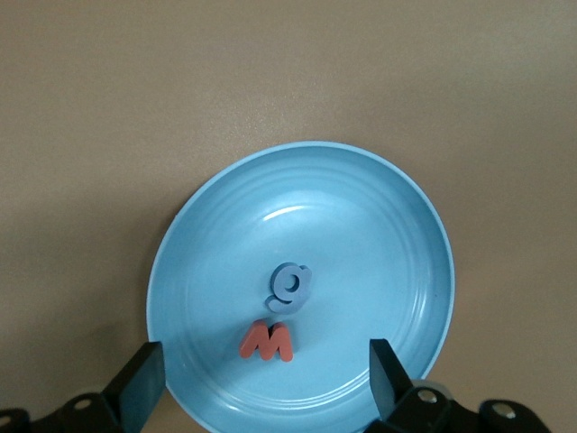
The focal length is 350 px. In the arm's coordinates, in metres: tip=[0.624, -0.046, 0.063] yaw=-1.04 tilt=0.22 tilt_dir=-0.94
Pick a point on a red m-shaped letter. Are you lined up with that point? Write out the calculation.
Red m-shaped letter: pixel (273, 342)
Spot straight below the gripper: (251, 301)
Error right in the image ≈ 0.013 m
Error up in the image ≈ -0.026 m
Image right, in the arm's axes = (cos(yaw), sin(yaw)) = (cos(-1.04), sin(-1.04)) = (0.506, -0.862)
Image up, in the arm's axes = (-sin(yaw), cos(yaw)) = (0.862, 0.506)
Move = error right × image right + error up × image up = 0.013 × (0.506, -0.862) + (-0.026) × (0.862, 0.506) = (-0.016, -0.024) m
Target = tip + move = (0.624, -0.046) + (-0.016, -0.024) = (0.608, -0.070) m
Length of the move = √((-0.016)² + (-0.024)²) = 0.029 m
Lined up (within 0.02 m)? 0.029 ≥ 0.02, so no
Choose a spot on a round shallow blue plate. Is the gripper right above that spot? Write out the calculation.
Round shallow blue plate: pixel (329, 207)
Spot straight below the gripper: (251, 301)
Error right in the image ≈ 0.053 m
Error up in the image ≈ 0.059 m
Image right, in the arm's axes = (cos(yaw), sin(yaw)) = (cos(-1.04), sin(-1.04)) = (0.506, -0.862)
Image up, in the arm's axes = (-sin(yaw), cos(yaw)) = (0.862, 0.506)
Move = error right × image right + error up × image up = 0.053 × (0.506, -0.862) + 0.059 × (0.862, 0.506) = (0.078, -0.016) m
Target = tip + move = (0.624, -0.046) + (0.078, -0.016) = (0.702, -0.062) m
Length of the move = √(0.078² + (-0.016)²) = 0.080 m
Lined up (within 0.02 m)? 0.080 ≥ 0.02, so no
